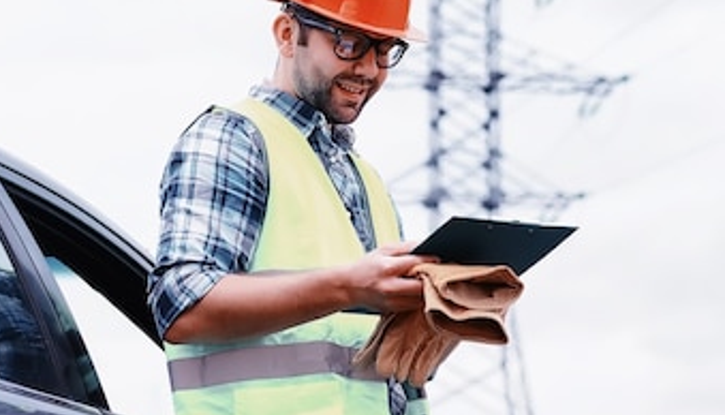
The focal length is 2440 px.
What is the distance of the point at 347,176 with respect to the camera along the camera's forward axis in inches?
162

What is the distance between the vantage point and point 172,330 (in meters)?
3.72

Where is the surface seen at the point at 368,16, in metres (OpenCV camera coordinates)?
(0.01, -0.31, 4.00)

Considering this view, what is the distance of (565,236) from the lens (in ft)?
12.3

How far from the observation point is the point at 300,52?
405cm

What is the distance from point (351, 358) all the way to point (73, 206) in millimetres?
714

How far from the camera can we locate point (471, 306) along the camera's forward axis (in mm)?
3558

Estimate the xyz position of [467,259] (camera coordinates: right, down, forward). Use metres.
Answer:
(0.16, 0.08, 3.66)

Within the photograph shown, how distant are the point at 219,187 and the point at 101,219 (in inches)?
26.2

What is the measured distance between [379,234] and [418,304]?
54 centimetres

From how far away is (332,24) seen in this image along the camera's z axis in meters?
4.00

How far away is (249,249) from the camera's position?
3806 mm

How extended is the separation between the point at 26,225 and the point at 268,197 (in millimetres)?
488

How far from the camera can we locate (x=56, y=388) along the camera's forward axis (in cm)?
391

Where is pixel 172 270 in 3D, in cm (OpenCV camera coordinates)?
(-29, 10, 373)

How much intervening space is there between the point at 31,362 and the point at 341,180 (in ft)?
1.99

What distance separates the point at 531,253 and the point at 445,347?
0.84 ft

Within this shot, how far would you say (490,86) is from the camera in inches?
1014
